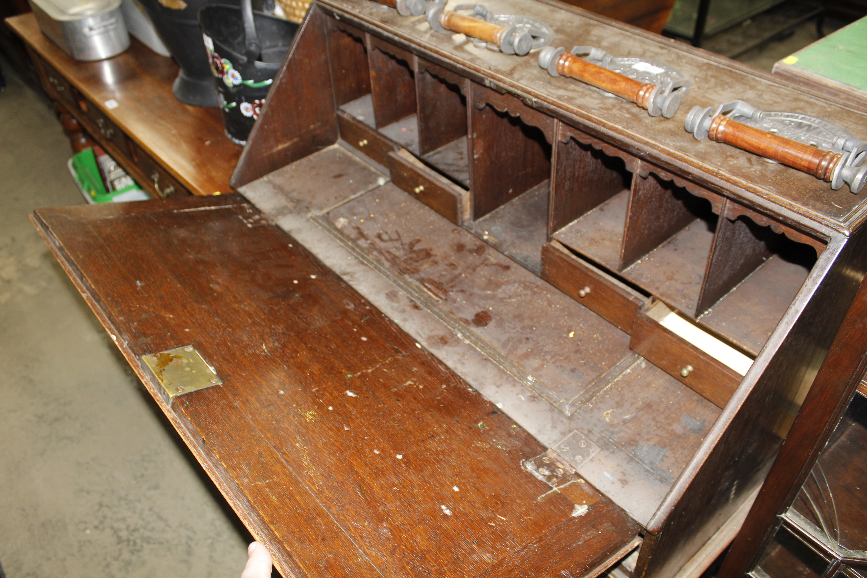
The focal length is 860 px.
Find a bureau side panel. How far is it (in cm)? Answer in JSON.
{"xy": [293, 108], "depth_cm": 155.6}
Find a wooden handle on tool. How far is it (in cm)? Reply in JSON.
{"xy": [775, 147], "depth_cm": 95.6}
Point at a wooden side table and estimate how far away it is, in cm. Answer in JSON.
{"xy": [136, 114], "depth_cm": 195.8}
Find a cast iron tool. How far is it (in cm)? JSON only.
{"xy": [621, 77], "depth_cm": 108.5}
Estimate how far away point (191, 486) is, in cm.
188.3
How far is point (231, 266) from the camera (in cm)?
131.9
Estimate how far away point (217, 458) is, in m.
1.023
